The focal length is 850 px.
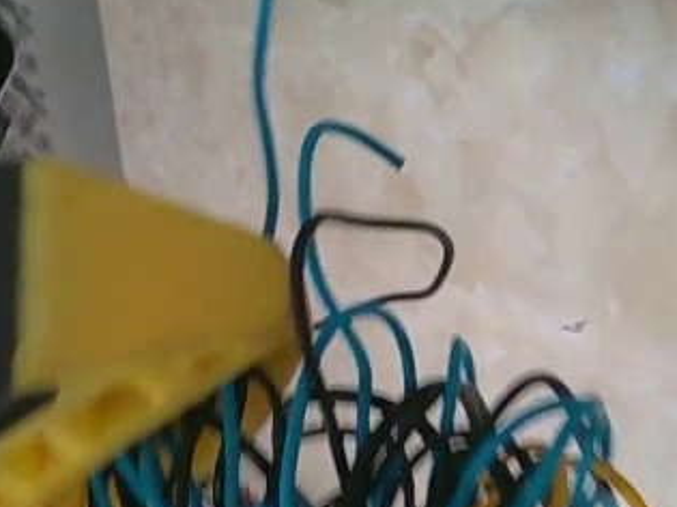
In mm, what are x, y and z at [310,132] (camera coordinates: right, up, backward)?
(-12, 51, -367)

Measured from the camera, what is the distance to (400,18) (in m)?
0.308

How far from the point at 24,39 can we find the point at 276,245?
0.580m

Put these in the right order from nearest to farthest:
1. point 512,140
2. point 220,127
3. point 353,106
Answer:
point 512,140 < point 353,106 < point 220,127

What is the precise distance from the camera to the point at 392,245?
339 mm

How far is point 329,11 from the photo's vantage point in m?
0.346

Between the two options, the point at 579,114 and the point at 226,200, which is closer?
the point at 579,114

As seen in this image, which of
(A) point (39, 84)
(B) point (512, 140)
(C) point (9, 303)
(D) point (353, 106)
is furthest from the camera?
(A) point (39, 84)

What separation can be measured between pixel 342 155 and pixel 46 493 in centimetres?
26.2

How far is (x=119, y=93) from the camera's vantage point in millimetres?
593

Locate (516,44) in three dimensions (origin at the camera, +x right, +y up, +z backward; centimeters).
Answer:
(5.3, 6.2, -26.2)

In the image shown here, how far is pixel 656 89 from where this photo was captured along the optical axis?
0.223 meters

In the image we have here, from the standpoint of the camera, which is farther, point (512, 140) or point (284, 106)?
point (284, 106)

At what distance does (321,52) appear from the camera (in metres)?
0.357

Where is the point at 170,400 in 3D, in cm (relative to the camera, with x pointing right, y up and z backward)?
(-2.2, -2.0, -11.1)

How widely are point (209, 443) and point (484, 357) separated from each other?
19.5cm

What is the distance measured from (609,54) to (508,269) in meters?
0.078

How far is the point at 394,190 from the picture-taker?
0.331 meters

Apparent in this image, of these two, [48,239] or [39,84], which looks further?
[39,84]

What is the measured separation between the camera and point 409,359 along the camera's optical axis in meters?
0.326

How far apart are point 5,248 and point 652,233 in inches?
7.01

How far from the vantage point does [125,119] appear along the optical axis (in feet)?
1.940
